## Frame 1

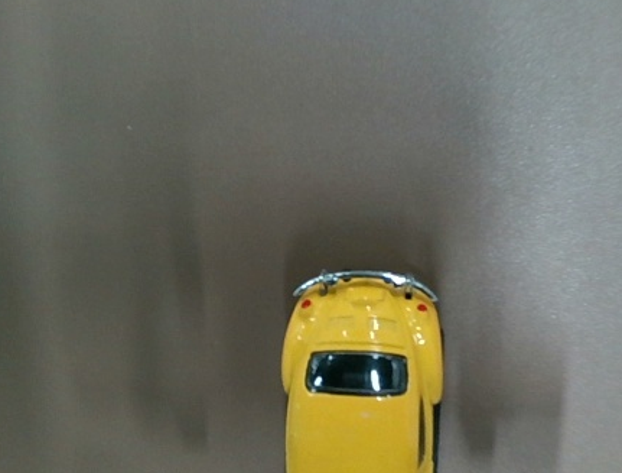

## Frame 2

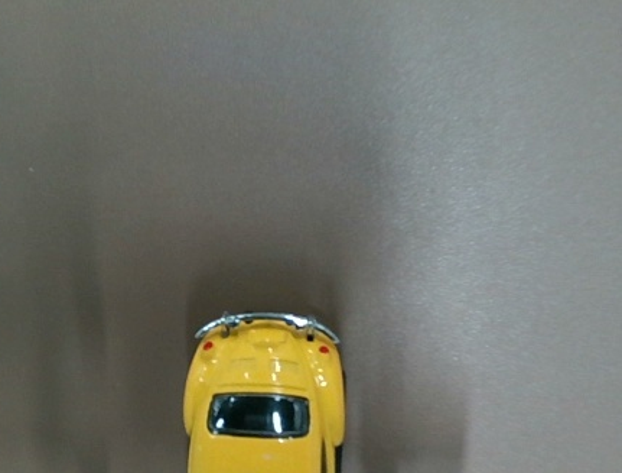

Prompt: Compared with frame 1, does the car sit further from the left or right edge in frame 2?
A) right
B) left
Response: A

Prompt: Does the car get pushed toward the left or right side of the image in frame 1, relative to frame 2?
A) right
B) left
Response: A

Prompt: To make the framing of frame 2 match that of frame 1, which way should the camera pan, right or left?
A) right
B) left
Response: B

